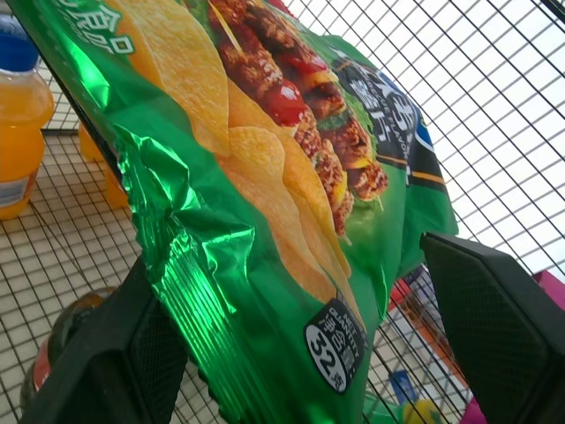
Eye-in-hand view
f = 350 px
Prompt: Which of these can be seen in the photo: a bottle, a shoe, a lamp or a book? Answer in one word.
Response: Bottle

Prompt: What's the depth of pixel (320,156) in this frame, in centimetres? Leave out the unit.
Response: 10.6

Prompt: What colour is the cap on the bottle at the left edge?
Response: The cap is blue.

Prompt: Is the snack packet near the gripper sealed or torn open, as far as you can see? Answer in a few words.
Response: It looks sealed.

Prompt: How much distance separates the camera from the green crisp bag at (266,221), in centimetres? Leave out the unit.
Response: 7.2

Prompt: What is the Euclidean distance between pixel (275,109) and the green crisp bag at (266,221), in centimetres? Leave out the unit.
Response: 4.3

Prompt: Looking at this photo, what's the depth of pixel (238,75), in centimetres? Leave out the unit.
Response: 9.7

